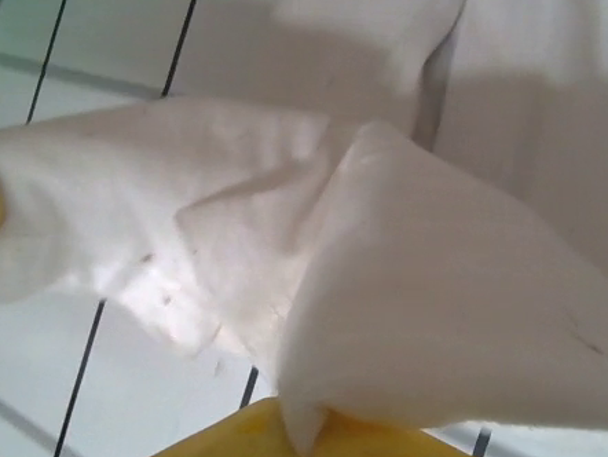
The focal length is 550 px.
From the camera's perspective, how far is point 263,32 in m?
0.27

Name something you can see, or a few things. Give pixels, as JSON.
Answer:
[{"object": "white cloth", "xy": [402, 252]}]

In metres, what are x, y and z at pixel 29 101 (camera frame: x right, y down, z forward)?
(-0.170, -0.079, 0.331)

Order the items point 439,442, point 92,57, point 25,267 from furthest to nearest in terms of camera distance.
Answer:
point 92,57 > point 25,267 > point 439,442

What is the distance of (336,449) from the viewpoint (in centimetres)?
7.2

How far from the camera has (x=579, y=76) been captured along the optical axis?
0.20 metres

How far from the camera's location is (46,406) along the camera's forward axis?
11.75 inches

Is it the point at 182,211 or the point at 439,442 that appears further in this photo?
the point at 182,211

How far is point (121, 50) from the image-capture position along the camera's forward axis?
0.995 ft

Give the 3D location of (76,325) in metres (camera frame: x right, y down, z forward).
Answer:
(-0.125, 0.053, 0.295)

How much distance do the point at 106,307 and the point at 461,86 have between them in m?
0.21

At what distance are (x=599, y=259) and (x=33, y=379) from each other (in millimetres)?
292

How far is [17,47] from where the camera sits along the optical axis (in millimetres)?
341

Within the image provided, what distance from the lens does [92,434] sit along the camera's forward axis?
282mm

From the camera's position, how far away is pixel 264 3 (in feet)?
0.87

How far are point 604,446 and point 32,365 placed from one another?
0.936 ft

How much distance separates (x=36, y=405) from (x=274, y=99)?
0.22m

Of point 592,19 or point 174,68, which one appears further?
point 174,68
